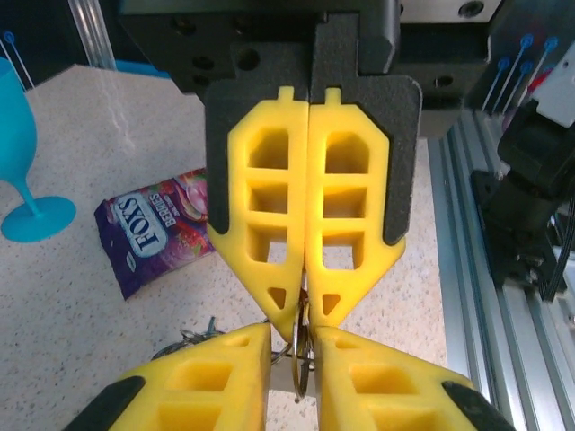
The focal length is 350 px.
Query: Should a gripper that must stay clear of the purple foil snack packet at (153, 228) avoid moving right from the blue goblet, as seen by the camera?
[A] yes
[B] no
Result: [A] yes
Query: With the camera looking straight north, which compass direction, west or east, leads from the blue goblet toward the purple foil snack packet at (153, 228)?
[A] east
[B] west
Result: [A] east
